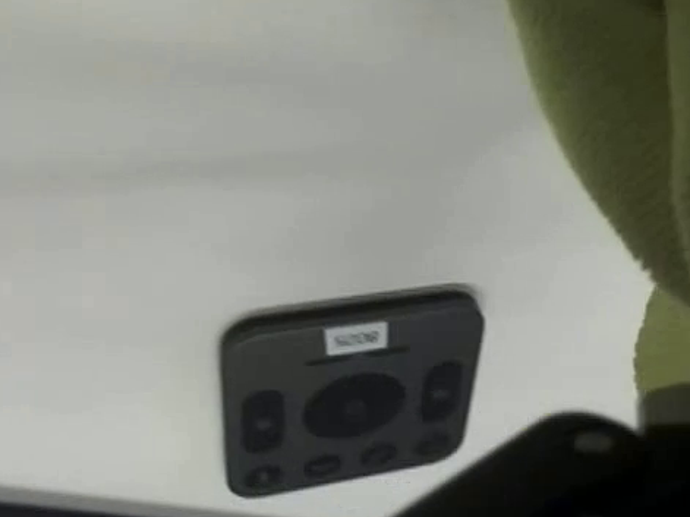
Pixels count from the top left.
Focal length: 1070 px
Say which is more distant from the camera: the spot at pixel [78, 37] or the spot at pixel [418, 192].
1) the spot at pixel [78, 37]
2) the spot at pixel [418, 192]
-> 2
Range to the spot at pixel [3, 443]?
1) 362 mm
2) 577 mm
-> 1
Of the spot at pixel [586, 214] and the spot at pixel [0, 155], which is a longer way from the camera?
1) the spot at pixel [586, 214]
2) the spot at pixel [0, 155]
-> 1
From the camera, how far is the spot at pixel [453, 223]?
1) 194 mm
2) 569 mm
3) 332 mm
4) 974 mm
-> 3
The spot at pixel [547, 497] — depth?
1) 75 mm
2) 230 mm
3) 158 mm
4) 109 mm
-> 4
For the log: distance between the spot at pixel [586, 214] and the spot at pixel [418, 192]?
1) 59 mm
2) 40 mm
-> 1
